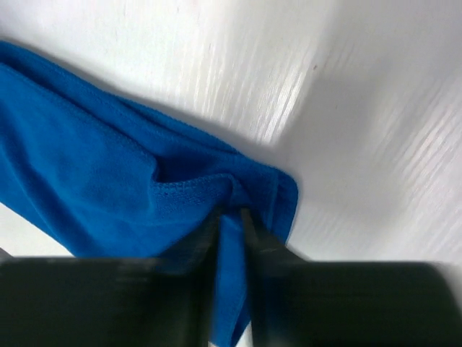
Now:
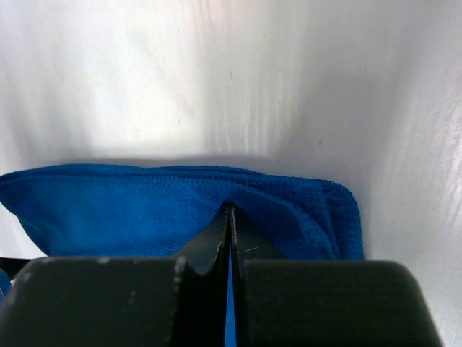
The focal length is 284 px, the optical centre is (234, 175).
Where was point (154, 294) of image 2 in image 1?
on the gripper
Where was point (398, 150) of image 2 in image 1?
[382, 100]
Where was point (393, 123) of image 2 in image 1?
[386, 75]
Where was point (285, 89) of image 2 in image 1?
[304, 15]
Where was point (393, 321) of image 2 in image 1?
on the gripper
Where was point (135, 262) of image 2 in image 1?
on the gripper
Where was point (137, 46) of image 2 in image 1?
out of view
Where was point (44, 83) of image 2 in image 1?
out of view
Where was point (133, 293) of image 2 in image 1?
on the gripper
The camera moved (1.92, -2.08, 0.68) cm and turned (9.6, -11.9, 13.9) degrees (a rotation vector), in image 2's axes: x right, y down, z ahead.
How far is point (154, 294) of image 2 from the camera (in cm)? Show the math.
In image 1: it moves with the camera, so can't triangulate
Depth ≈ 3.3 cm
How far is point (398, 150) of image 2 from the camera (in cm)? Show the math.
In image 1: (382, 100)
Lens distortion: small
Corrected for the turn = (382, 100) rotated by (-9.6, 11.9, -13.9) degrees = (438, 99)
Disparity in y = 99 - 150 = -51 px
Pixels from centre = 99 - 175 = -76 px
Depth = (focal length * move down - pixels from centre * move ahead) / disparity = (284 * (-2.08) - (-76) * 0.68) / (-51) = (-590.72 - (-51.68)) / (-51) = -539.04 / (-51) = 10.6 cm
